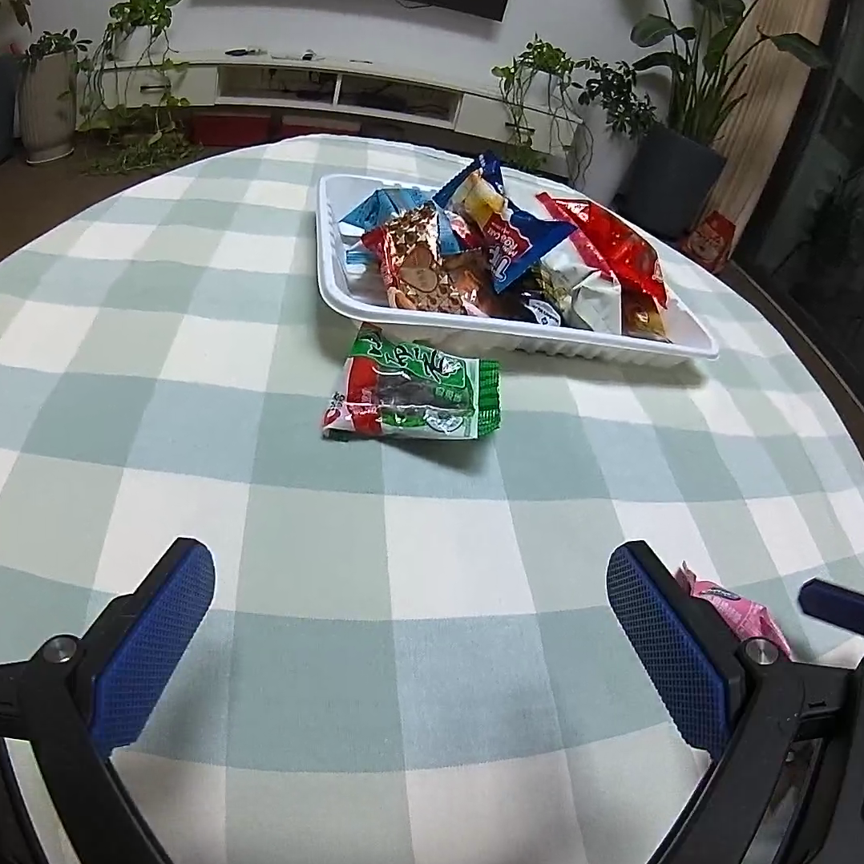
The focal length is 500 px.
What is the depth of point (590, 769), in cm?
12.6
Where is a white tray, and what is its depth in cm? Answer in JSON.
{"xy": [466, 335], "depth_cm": 25.4}
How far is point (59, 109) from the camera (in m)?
1.372
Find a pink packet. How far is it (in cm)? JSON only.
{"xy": [747, 618], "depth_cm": 13.8}
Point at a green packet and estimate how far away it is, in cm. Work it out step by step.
Location: (413, 389)
Edges: (339, 379), (498, 385)
Apparent size = √((498 − 339)² + (385 − 379)²) = 159 px
Physical size ≈ 7.3 cm
Depth = focal length × physical size / apparent size = 500 × 7.3 / 159 = 23.0 cm
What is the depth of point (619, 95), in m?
1.709
